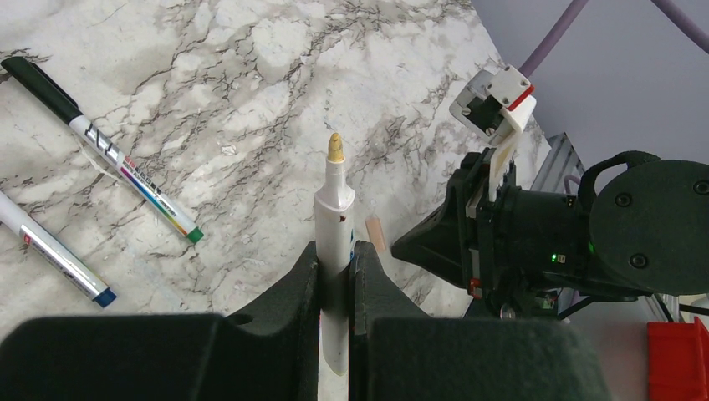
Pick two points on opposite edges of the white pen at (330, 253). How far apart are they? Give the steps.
Physical size ≈ 1.1 cm
Opposite edges: (317, 253), (351, 253)
Size in the image = 351 - 317 = 34 px
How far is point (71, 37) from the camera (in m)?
0.226
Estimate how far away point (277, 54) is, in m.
0.319
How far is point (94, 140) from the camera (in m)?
0.214
